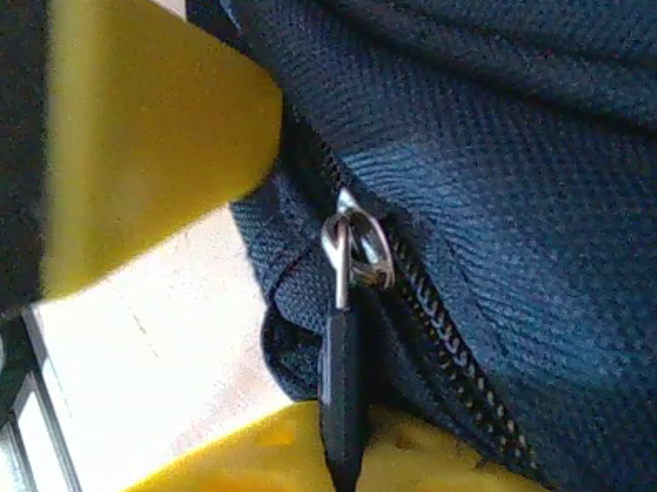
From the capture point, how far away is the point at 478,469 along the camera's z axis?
0.07m

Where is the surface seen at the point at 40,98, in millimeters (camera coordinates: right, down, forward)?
(-28, -15, 64)

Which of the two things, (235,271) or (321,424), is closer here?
(321,424)

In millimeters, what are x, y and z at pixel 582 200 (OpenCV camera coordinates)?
(28, -5, 71)

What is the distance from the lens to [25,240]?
0.07 meters

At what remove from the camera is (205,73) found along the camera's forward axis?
0.08m

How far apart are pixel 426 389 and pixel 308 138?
42 mm

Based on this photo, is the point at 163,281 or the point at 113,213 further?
the point at 163,281

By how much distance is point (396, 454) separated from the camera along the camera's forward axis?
77mm

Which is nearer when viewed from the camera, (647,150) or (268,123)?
(647,150)

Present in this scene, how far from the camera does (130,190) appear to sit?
0.239 ft

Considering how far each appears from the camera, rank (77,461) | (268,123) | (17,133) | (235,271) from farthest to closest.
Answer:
(77,461) → (235,271) → (268,123) → (17,133)

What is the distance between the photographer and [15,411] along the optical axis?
262mm

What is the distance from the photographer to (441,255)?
3.19 inches

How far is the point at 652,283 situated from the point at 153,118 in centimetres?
5.7

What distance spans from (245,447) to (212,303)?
3.66 inches

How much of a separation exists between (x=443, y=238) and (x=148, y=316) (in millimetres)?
132

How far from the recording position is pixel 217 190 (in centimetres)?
8.6

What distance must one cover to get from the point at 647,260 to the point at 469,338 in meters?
0.02

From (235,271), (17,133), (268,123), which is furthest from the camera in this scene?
(235,271)

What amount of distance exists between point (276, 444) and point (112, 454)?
14.4cm

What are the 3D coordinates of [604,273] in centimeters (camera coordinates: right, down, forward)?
(2.9, 0.3, 6.8)

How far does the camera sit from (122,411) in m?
0.20
